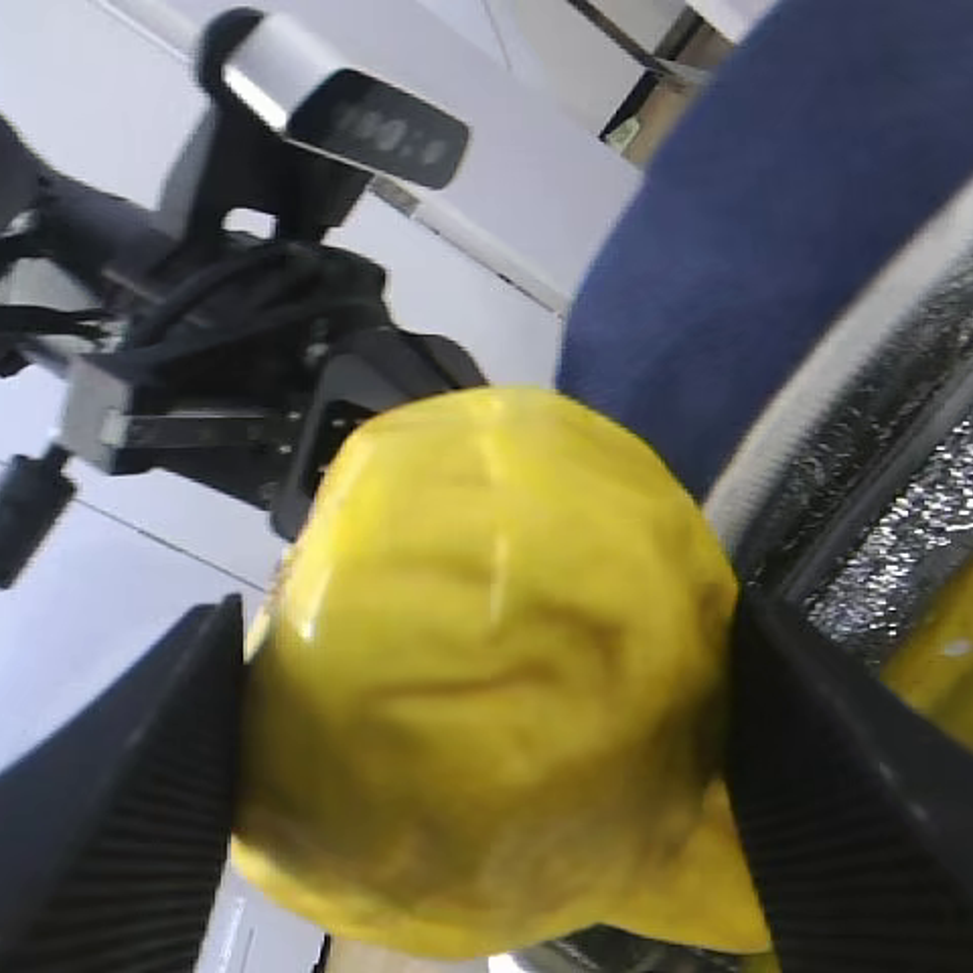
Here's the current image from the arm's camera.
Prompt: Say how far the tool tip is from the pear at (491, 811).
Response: roughly 2.3 centimeters

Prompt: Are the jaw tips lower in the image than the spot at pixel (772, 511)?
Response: yes

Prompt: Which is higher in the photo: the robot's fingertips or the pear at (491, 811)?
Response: the robot's fingertips

